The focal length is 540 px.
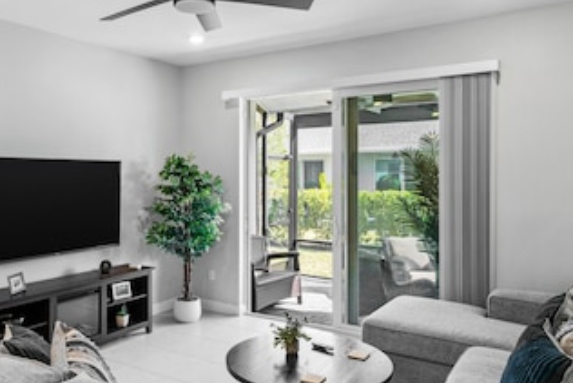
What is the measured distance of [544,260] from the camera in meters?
4.13

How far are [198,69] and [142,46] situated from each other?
927mm

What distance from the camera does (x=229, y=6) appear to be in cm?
386

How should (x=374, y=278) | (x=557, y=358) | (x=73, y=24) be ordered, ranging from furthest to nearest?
(x=374, y=278) > (x=73, y=24) > (x=557, y=358)

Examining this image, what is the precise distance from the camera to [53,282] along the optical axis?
13.9 ft

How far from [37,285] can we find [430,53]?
11.9ft

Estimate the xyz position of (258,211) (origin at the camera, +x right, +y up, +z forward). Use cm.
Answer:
(-36, -23, 632)

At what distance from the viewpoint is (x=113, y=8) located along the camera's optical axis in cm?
378

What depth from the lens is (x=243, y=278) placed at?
221 inches

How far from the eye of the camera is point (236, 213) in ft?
18.2

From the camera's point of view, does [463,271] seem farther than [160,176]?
No

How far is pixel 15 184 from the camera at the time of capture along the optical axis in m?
3.89

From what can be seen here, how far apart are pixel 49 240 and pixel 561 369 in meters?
3.62

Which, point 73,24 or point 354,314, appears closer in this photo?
point 73,24

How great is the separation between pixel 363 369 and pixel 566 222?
2.11 m

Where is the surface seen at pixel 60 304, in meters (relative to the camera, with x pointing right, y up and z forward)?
(-1.77, -0.87, 4.08)

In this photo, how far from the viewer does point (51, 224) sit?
4.20 m

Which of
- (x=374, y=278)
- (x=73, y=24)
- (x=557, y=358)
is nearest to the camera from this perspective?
(x=557, y=358)

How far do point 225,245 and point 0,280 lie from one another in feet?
7.38

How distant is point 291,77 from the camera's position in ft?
16.9

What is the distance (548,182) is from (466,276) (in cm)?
90

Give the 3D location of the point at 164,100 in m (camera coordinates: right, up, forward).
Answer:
(-1.31, 0.96, 5.59)

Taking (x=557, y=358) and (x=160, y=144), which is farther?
(x=160, y=144)
